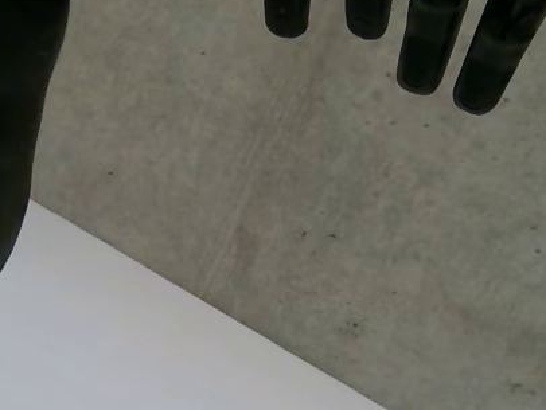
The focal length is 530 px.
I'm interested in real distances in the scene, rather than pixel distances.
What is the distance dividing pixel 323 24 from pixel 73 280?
45.1cm

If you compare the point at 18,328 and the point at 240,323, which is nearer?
the point at 18,328

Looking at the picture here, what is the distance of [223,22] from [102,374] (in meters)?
0.49

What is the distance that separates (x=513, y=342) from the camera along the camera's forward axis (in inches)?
24.68

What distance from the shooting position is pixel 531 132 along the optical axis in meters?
0.61

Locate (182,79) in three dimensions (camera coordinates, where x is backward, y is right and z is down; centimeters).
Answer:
(-75.6, -12.9, -17.7)

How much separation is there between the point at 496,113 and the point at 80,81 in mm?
594

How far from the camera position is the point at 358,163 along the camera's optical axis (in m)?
0.68

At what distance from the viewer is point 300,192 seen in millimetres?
705

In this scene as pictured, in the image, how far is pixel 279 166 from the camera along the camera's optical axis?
71.4 centimetres

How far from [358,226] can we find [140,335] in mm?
299

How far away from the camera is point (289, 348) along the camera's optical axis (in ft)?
2.35

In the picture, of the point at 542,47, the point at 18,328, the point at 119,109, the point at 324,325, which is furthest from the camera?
the point at 119,109

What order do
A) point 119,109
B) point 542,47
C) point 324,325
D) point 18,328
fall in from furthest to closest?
1. point 119,109
2. point 324,325
3. point 542,47
4. point 18,328

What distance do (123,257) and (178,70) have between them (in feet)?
0.93

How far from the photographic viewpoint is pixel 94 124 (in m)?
0.81

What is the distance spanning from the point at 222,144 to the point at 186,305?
0.747 ft

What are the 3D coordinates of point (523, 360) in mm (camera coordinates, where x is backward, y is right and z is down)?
(-624, 297, 185)

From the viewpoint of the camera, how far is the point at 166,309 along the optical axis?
2.223 feet

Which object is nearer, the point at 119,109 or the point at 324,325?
the point at 324,325

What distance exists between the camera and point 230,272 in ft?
2.43

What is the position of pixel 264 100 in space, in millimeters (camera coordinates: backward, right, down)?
(-717, -12, -140)
